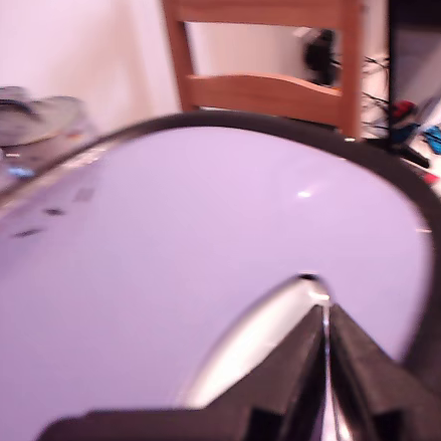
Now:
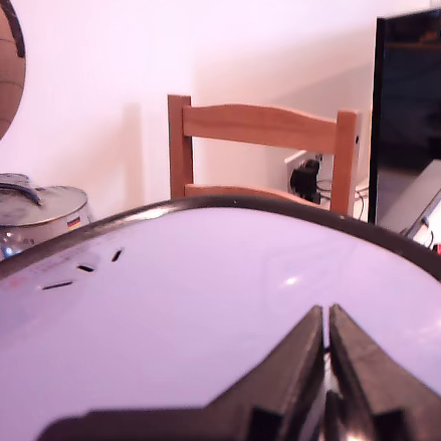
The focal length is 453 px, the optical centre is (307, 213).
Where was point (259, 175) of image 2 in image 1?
[269, 56]
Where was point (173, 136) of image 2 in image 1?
[169, 22]
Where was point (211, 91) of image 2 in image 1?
out of view
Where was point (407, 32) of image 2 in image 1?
out of view
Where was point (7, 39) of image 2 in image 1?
out of view
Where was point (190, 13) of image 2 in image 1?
out of view
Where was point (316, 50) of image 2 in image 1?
out of view
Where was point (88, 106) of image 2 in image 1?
[72, 1]
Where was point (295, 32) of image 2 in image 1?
out of view
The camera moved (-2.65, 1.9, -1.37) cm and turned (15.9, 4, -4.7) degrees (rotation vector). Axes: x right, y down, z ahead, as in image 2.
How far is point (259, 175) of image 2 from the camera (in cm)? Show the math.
In image 1: (269, 56)
Lens distortion: small
Without the rotation = (269, 56) rotated by (-15.9, -4, 4.7) degrees = (247, 183)
Disparity in x = 247 - 259 = -12 px
Pixels from centre = 247 - 307 = -60 px
Depth = (focal length · move right - pixels from centre · move ahead) / disparity = (453 · (-2.65) - (-60) · (-1.37)) / (-12) = (-1200.45 - 82.2) / (-12) = -1282.65 / (-12) = 106.9 cm
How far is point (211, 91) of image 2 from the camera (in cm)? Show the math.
In image 1: out of view, so can't triangulate
Depth by eye ≈ 87.6 cm
